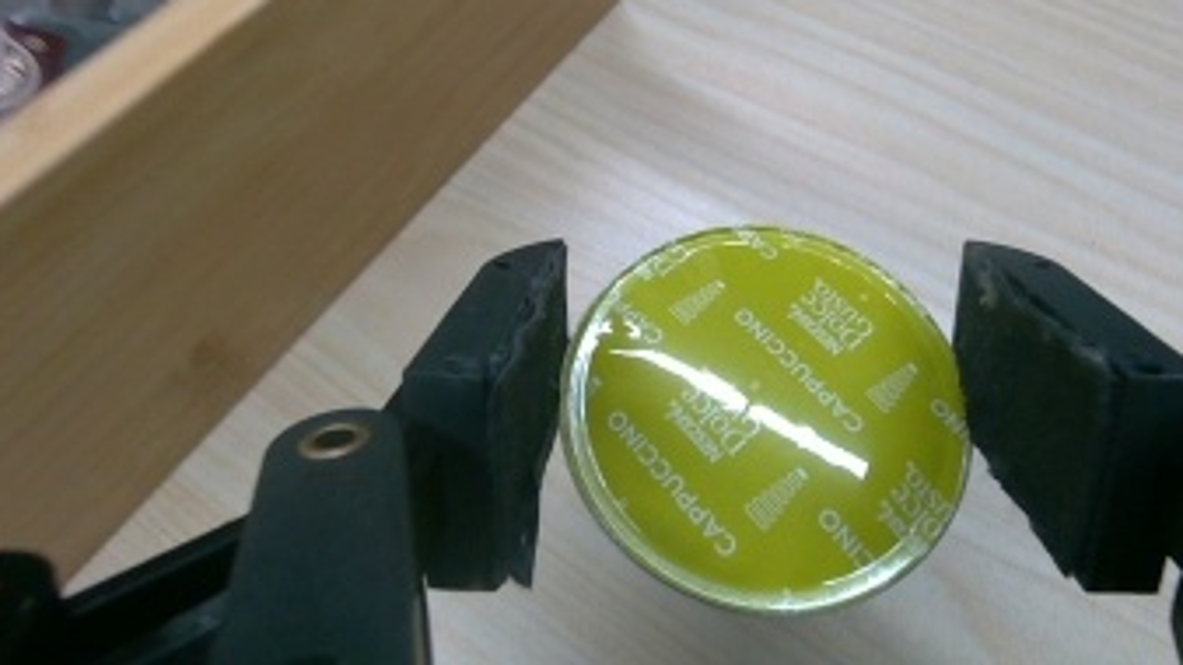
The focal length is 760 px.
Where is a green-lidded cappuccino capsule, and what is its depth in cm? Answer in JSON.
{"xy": [764, 439], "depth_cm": 8.0}
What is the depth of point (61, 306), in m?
0.119
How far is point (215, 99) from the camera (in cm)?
12.5
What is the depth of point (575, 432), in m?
0.082
